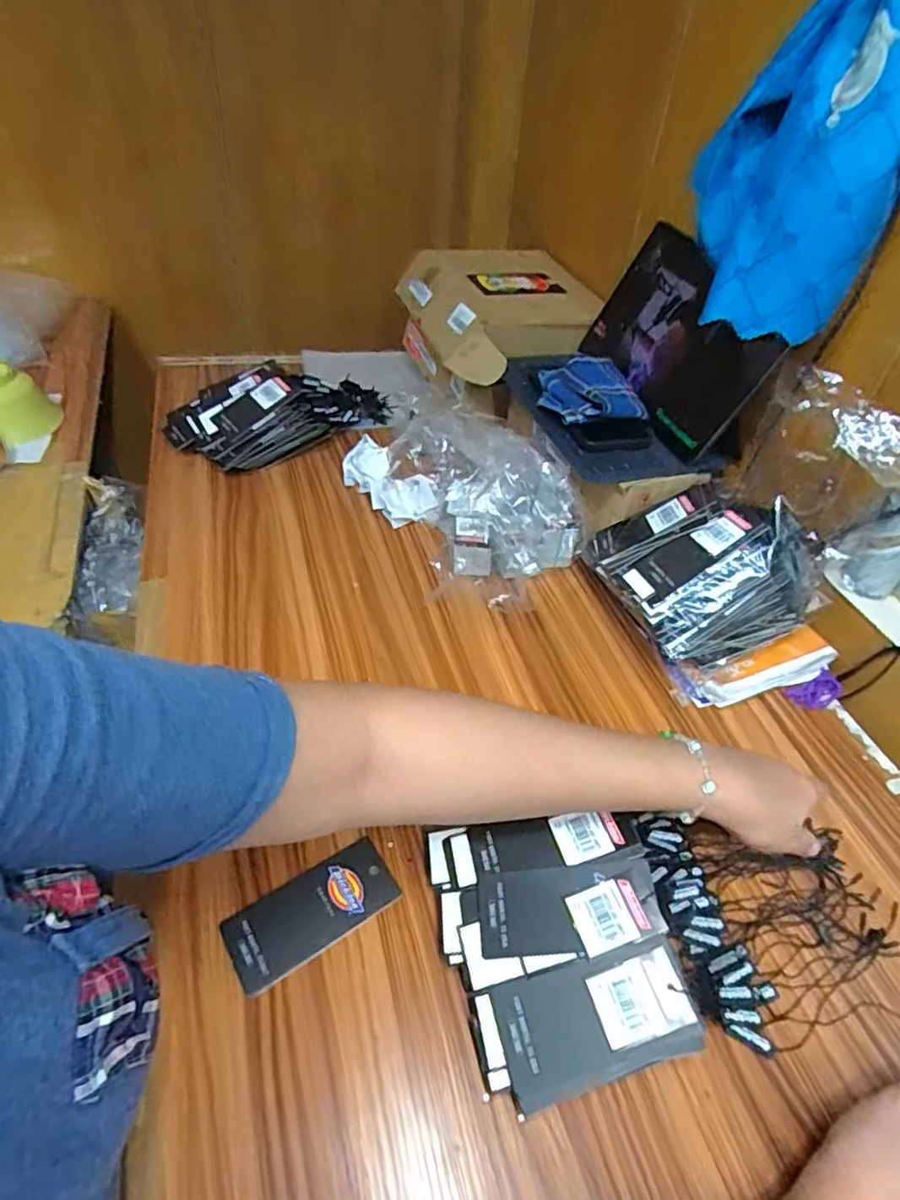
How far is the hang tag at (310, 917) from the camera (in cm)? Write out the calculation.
Edge pixels: (231, 963), (388, 869)
Actual span ≈ 12.0 cm
Span in the image = √((388 − 231)² + (963 − 869)²) = 183 px
Focal length ≈ 620 px
Distance from the camera = focal length × actual span / span in the image = 620 × 12.0 / 183 = 40.7 cm
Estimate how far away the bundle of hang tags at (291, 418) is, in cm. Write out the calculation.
Edge pixels: (175, 448), (357, 384)
Actual span ≈ 25.1 cm
Span in the image = √((357 − 175)² + (448 − 384)²) = 193 px
Distance from the camera = focal length × actual span / span in the image = 620 × 25.1 / 193 = 80.6 cm
